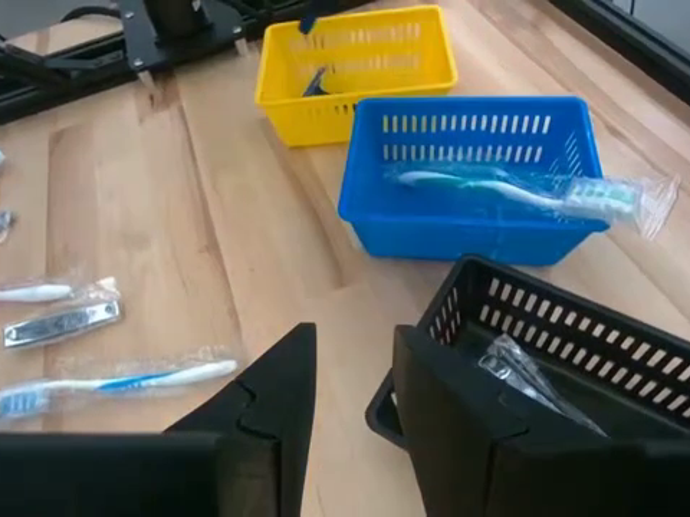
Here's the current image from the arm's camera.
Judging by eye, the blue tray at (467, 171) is 12.6 inches from the camera.
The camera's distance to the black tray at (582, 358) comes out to 10.3 inches.
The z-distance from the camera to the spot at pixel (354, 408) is 10.8 inches.
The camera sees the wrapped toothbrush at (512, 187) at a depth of 11.5 inches.
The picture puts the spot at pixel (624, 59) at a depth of 16.8 inches.
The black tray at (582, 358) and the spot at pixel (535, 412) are 8.8 inches apart.
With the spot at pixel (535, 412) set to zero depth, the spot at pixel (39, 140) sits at 15.0 inches.
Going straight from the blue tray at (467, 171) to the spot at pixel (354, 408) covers 6.8 inches.
